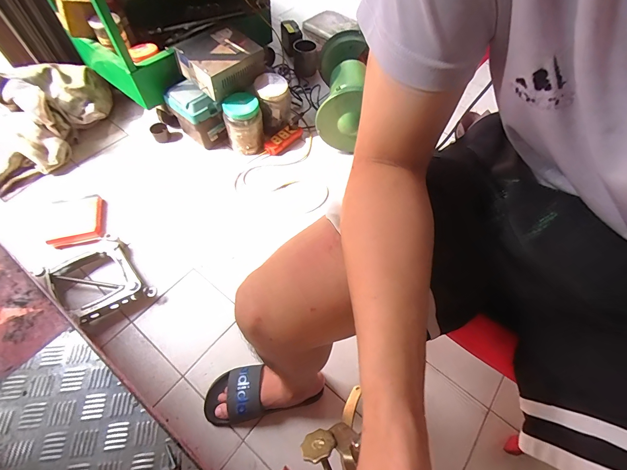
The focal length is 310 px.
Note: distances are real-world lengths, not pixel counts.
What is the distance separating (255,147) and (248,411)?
30.67 inches

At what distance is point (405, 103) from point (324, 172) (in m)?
0.803

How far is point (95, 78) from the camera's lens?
3.304 ft

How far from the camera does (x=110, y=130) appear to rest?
104.7 cm

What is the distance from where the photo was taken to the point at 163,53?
0.910 m

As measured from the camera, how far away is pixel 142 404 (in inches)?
20.77

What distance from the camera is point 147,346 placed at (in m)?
0.729

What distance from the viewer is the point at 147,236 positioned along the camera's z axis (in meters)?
0.884

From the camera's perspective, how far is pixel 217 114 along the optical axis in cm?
96.6

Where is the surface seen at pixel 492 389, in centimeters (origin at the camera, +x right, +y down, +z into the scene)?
(42.2, 36.5, 72.8)

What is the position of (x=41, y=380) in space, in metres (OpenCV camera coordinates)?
(-0.468, 0.251, 0.531)

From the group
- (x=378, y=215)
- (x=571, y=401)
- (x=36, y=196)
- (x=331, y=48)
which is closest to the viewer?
(x=378, y=215)

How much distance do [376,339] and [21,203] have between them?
3.563 feet

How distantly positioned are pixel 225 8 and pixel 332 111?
1.782 feet

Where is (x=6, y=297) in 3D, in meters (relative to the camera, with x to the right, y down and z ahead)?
(-0.590, 0.119, 0.592)

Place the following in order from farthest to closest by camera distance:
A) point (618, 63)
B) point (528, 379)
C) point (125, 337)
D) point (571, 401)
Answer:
point (125, 337) > point (528, 379) > point (571, 401) > point (618, 63)

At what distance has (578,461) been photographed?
1.041 feet

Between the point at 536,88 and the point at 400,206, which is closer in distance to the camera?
the point at 536,88

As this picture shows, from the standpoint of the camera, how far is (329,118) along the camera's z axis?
37.68 inches

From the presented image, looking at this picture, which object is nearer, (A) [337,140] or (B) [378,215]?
(B) [378,215]

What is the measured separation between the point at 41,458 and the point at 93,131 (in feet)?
3.027

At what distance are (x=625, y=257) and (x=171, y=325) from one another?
0.820 metres

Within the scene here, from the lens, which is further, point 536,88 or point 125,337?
point 125,337
